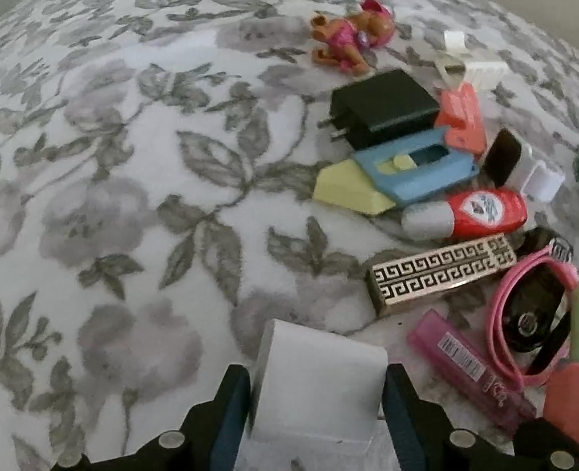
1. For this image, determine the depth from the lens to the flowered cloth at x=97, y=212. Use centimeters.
17.7 cm
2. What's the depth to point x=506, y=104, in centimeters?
23.3 cm
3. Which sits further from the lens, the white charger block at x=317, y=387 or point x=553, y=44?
point x=553, y=44
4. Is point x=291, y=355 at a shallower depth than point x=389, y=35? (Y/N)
Y
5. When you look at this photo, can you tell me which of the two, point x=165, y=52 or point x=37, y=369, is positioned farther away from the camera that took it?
point x=165, y=52
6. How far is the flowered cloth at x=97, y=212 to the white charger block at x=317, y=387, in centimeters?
15.2 cm
